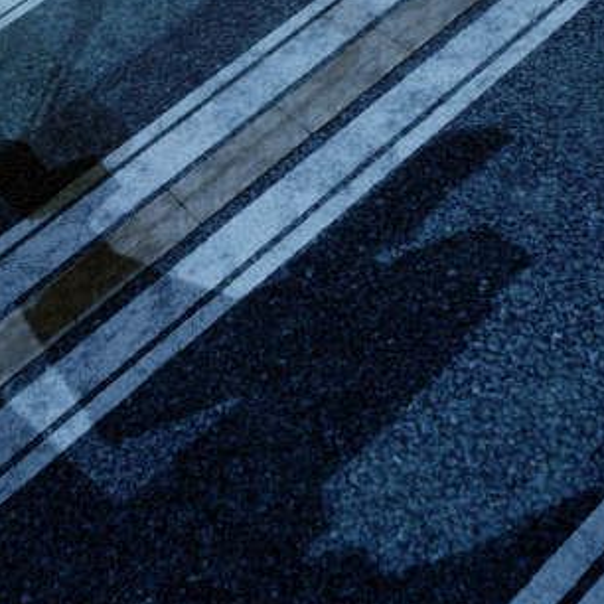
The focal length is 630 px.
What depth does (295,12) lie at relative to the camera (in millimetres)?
6383

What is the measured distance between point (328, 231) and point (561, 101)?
7.33 feet

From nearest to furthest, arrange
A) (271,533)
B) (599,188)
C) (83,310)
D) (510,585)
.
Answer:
(510,585), (271,533), (599,188), (83,310)

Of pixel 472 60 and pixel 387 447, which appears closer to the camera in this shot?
pixel 387 447

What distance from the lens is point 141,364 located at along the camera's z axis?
5036mm

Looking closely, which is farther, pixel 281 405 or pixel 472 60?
pixel 472 60

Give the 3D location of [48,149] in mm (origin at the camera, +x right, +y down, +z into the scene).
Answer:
(-2438, -1516, 6451)

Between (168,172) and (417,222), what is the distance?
2409mm

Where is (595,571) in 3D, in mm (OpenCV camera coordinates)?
(1691, 1539, 3524)

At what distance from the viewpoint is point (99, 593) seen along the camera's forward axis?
435cm

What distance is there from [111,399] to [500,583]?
9.92 feet

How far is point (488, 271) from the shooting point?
4517 mm

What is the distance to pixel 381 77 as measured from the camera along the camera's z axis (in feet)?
18.5

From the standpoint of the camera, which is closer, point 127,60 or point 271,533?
point 271,533

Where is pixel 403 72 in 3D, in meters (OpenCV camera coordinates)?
(0.95, -2.13, 5.65)

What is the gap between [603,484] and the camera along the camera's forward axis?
3696 mm

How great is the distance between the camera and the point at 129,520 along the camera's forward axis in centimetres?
451

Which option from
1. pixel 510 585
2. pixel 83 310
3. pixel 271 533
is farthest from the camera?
pixel 83 310

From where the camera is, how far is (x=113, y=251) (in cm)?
560

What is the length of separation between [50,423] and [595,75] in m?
5.16

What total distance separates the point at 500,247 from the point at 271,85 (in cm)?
283

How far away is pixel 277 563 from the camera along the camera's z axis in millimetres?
4090

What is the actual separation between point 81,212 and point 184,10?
2613 millimetres
